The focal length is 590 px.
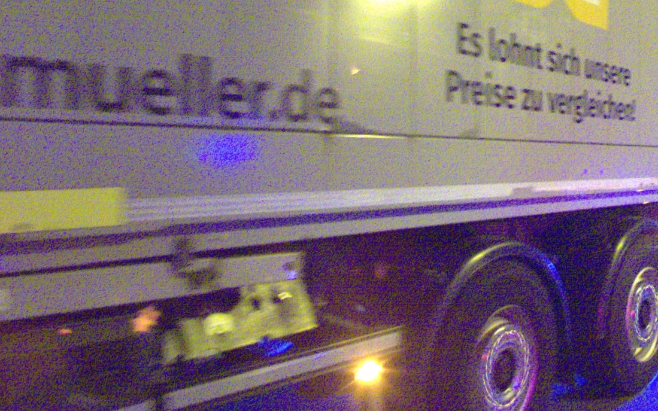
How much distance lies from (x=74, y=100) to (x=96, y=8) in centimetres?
30

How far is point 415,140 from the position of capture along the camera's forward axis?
2.17 meters

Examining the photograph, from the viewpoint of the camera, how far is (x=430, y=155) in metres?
2.27

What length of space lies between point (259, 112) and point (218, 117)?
153 millimetres

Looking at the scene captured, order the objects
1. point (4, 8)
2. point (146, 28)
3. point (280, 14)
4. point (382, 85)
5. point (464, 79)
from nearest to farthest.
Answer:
point (4, 8), point (146, 28), point (280, 14), point (382, 85), point (464, 79)

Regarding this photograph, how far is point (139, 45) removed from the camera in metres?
1.45

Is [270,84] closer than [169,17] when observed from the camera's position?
No

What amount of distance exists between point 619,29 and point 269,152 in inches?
99.6

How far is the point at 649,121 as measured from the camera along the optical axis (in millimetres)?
3570

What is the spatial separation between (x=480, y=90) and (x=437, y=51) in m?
0.24

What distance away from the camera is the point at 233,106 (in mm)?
1647

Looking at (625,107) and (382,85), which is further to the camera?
(625,107)

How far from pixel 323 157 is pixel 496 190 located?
3.18ft

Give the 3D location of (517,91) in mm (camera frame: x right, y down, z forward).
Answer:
(805, -472, 2499)

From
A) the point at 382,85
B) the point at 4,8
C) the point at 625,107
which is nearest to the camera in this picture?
the point at 4,8

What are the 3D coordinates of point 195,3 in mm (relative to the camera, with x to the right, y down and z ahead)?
(-350, -510, 1531)

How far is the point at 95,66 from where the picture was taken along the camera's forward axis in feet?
4.66

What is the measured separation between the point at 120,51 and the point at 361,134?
32.9 inches

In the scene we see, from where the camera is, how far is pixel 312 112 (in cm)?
185

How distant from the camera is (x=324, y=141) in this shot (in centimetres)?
188

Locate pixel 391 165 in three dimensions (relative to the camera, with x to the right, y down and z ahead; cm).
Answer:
(22, -14, 206)

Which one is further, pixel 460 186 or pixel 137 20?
pixel 460 186

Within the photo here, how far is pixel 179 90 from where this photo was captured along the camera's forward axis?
156 centimetres
